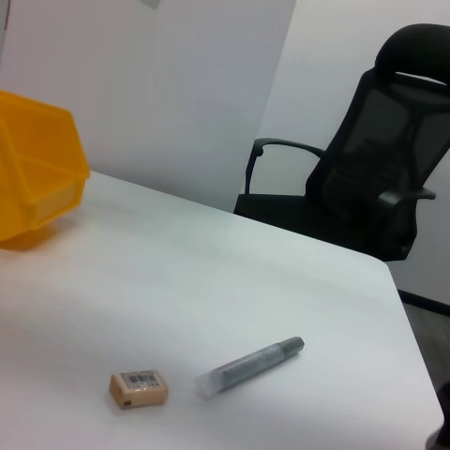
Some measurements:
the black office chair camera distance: 218.7 cm
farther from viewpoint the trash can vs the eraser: the trash can
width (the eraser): 2.1 cm
